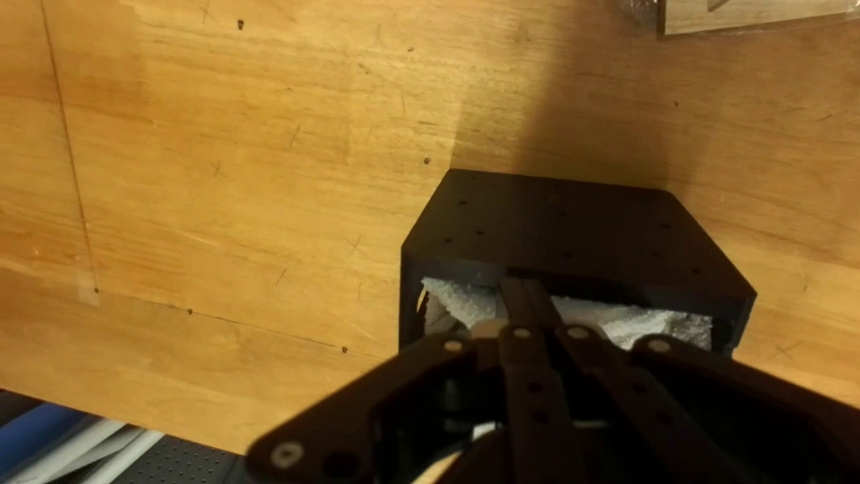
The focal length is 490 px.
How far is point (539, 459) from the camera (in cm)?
7.5
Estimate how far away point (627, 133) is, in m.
0.291
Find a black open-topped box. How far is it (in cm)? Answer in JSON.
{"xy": [610, 240], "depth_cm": 22.1}
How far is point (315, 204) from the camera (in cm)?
34.7
